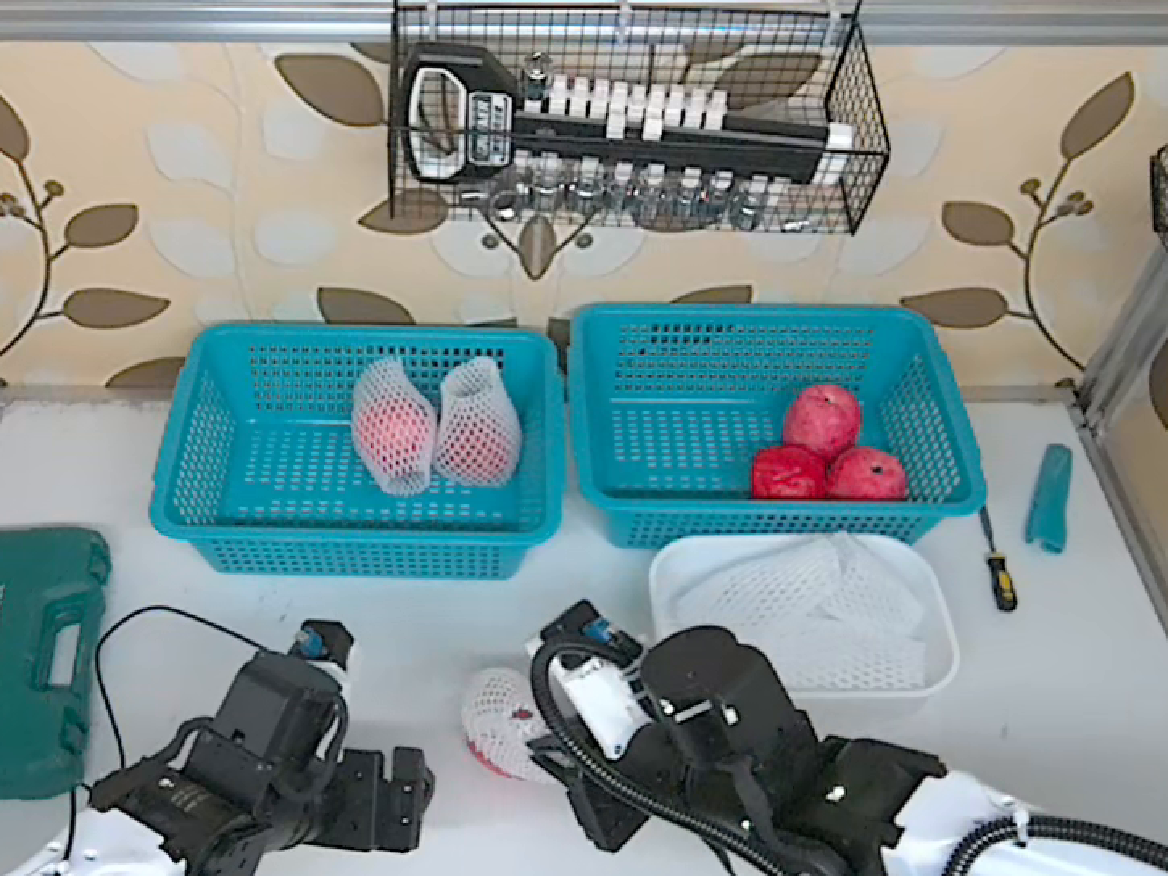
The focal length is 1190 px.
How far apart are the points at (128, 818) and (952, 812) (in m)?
0.407
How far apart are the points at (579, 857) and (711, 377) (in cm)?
61.1
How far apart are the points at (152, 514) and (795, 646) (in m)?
0.555
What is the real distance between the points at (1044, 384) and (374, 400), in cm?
71.7
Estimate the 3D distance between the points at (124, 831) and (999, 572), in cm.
82.4
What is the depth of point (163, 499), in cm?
101.5
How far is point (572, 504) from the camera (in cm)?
102.4
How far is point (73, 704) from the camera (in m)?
0.953
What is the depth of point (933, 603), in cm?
99.8
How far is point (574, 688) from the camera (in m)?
0.731
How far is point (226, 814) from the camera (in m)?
0.624
